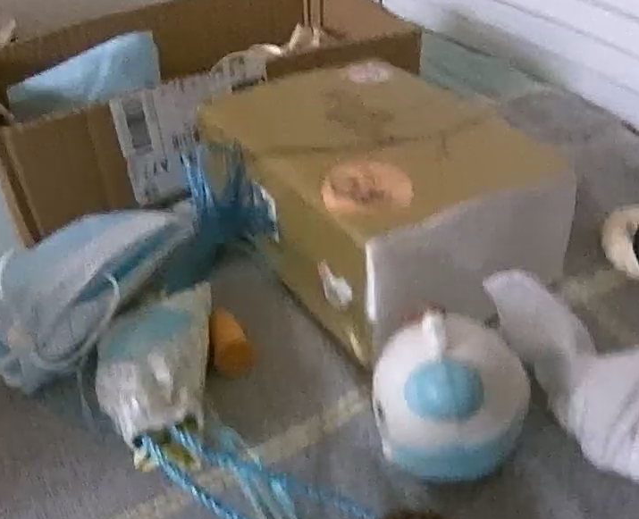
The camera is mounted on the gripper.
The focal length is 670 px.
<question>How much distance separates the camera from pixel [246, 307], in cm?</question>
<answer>26.4</answer>
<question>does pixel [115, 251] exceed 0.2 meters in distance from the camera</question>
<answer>yes</answer>
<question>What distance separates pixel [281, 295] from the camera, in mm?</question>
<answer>268</answer>
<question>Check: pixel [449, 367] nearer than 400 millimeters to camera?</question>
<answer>yes</answer>
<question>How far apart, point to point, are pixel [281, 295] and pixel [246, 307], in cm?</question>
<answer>1.5</answer>
